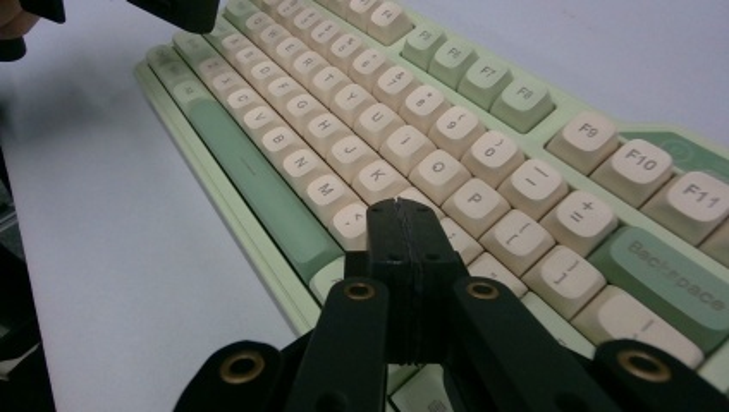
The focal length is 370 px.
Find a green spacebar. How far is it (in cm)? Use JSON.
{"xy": [300, 236], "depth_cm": 14.1}
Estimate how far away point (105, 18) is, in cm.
31.2
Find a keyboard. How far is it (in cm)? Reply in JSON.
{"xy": [332, 107], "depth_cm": 17.7}
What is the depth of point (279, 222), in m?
0.144
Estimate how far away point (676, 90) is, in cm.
17.4
